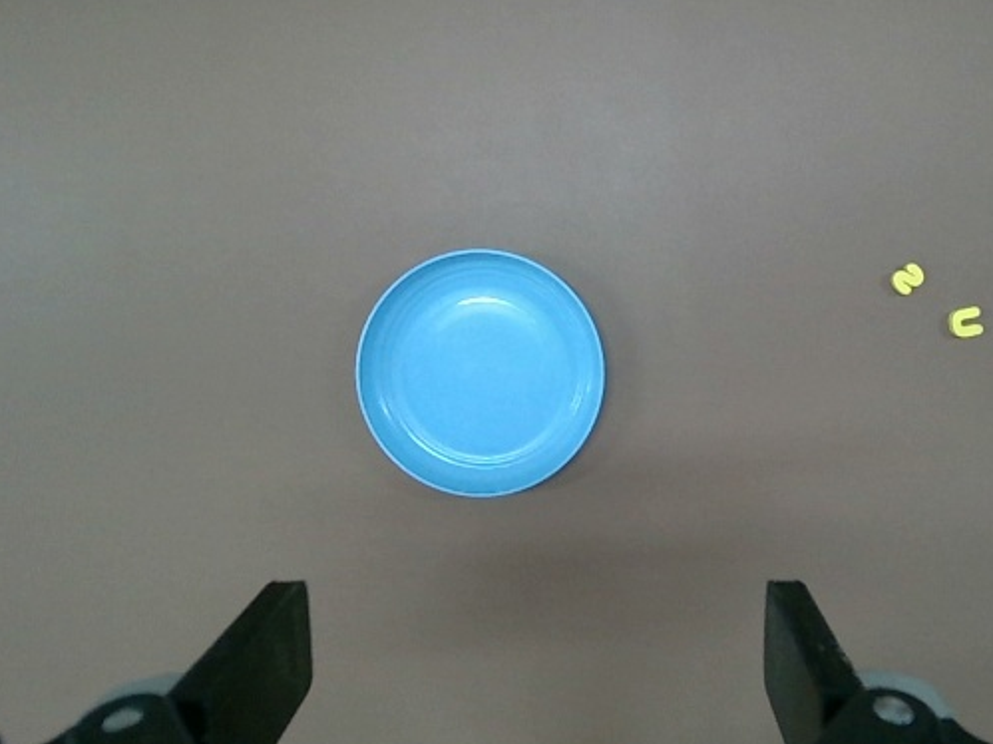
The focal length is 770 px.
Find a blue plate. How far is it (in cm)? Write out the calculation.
Location: (478, 351)
Endpoints: (357, 373), (603, 373)
Apparent size = 603 - 357 = 246 px
Actual size ≈ 19.7 cm
Depth = focal length * actual size / apparent size = 770 * 19.7 / 246 = 61.7 cm
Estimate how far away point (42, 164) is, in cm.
63.4
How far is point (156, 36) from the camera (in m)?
0.628
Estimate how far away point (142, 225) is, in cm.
63.5
